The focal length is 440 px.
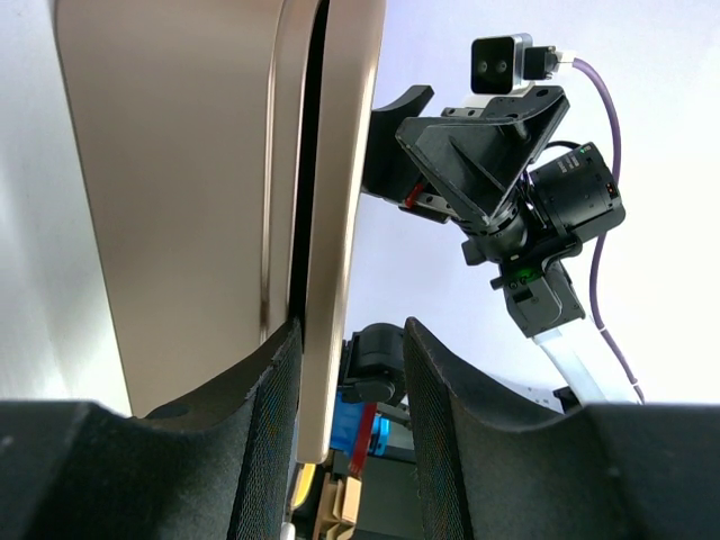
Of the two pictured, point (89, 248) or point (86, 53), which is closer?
point (86, 53)

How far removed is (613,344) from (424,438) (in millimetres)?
468

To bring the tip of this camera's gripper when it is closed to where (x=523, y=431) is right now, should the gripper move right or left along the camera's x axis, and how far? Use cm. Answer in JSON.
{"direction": "right", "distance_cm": 1.9}

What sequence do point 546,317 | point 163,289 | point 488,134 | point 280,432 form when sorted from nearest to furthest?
point 280,432, point 163,289, point 488,134, point 546,317

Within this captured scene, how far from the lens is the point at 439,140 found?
0.246 m

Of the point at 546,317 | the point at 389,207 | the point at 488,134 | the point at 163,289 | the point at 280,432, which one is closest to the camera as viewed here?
the point at 280,432

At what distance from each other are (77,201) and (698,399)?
1086 mm

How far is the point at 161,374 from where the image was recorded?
16.4 cm

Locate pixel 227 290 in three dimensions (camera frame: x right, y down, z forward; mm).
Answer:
(-43, 6, 142)

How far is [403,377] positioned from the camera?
0.487 meters

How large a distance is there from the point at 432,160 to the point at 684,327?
79.6 centimetres

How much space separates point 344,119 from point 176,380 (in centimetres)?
11.6

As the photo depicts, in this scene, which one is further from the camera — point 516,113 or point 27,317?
point 516,113

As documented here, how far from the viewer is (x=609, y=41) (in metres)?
0.614

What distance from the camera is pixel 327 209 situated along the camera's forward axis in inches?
4.87

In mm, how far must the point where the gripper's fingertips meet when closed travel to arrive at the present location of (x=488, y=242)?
255

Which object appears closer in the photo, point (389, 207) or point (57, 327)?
point (57, 327)

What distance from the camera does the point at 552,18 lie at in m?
0.609

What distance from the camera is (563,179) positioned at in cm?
34.3

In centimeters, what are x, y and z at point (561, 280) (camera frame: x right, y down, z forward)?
(17.9, 0.7, 39.1)

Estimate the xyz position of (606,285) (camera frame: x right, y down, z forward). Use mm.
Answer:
(436, 22, 777)

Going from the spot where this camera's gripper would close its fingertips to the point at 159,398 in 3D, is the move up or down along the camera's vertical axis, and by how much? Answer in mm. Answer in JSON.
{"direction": "down", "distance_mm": 31}

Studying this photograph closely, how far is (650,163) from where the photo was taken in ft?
2.229

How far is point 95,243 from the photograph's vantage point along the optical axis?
134 mm

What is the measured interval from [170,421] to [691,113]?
0.814 metres

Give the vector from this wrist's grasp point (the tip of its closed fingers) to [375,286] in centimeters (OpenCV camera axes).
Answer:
(3.0, 0.7, 68.0)

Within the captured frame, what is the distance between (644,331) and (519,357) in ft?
0.747
